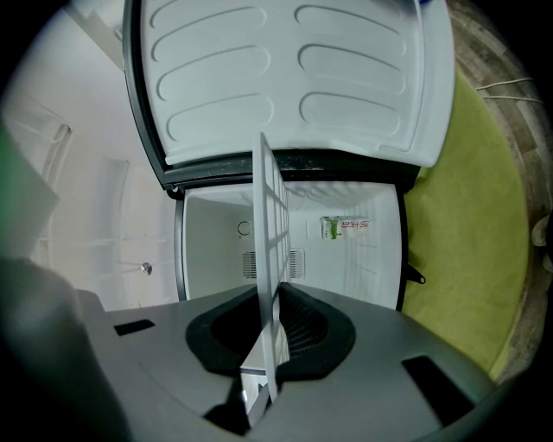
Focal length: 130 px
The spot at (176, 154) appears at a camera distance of 15 cm.
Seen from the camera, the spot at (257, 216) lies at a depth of 10 cm.
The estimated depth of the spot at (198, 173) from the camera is 17 cm.
